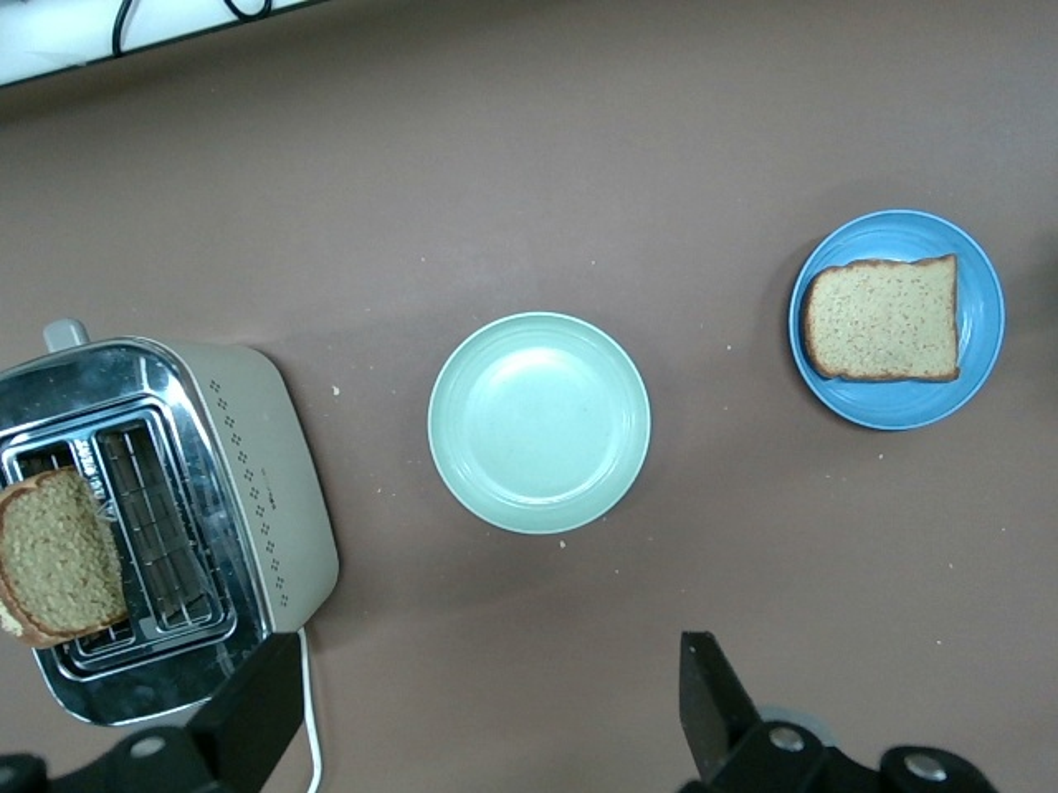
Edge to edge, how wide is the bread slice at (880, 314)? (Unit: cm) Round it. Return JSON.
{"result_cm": 14}
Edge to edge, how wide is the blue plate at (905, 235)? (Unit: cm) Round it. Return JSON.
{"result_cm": 19}
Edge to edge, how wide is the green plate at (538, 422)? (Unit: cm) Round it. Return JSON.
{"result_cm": 20}
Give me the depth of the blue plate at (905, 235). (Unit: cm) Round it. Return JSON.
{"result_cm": 59}
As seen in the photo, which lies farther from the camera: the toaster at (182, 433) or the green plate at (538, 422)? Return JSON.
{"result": "green plate"}
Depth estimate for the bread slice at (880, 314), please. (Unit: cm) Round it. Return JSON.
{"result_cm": 57}
